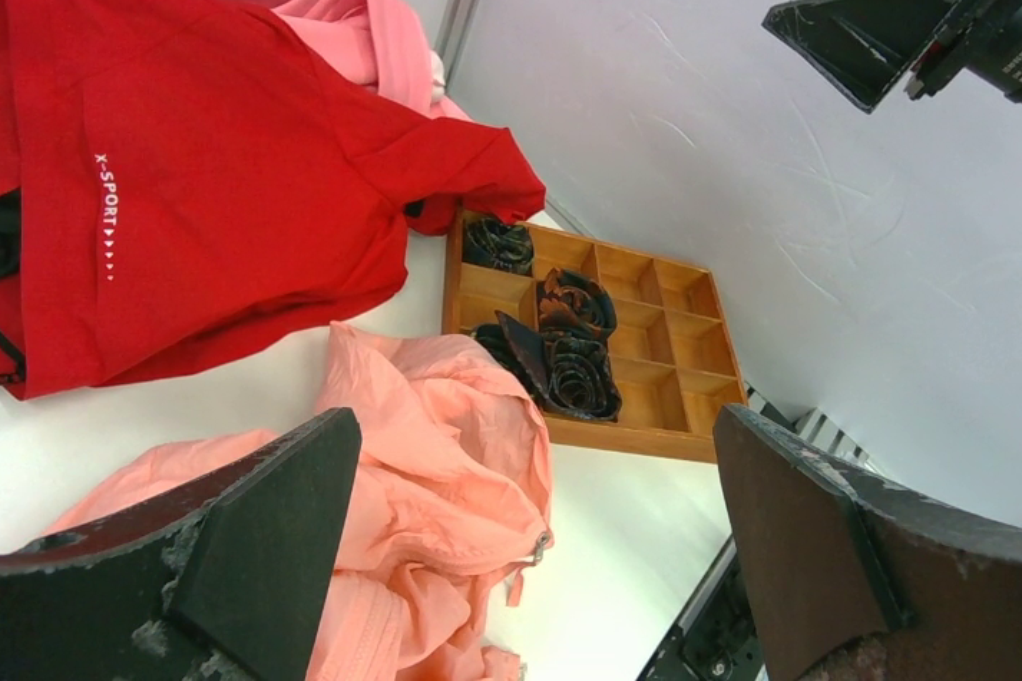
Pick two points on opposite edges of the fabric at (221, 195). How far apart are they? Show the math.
Real span ≈ 45.2 cm
Opposite edges: (22, 195), (542, 195)
Span in the image = 542 - 22 = 520 px
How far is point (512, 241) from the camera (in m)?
0.680
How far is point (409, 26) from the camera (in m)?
0.626
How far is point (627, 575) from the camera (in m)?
0.580
